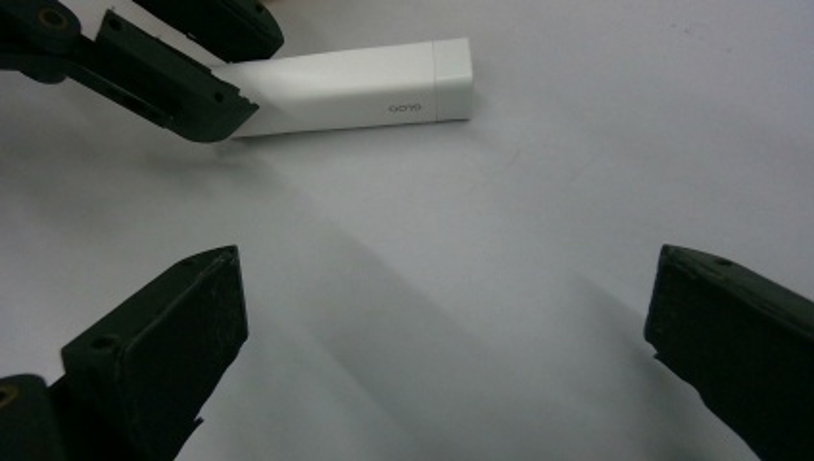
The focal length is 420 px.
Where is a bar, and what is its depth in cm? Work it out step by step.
Pixel: (356, 89)
Opposite edges: (341, 50), (349, 127)
Apparent size = sqrt((349 - 341)**2 + (127 - 50)**2) = 77 px
Real size ~ 2.4 cm
Distance = focal length * real size / apparent size = 420 * 2.4 / 77 = 13.1 cm
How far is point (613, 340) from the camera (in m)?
0.10
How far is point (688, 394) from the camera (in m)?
0.10
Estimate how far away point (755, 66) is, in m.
0.14
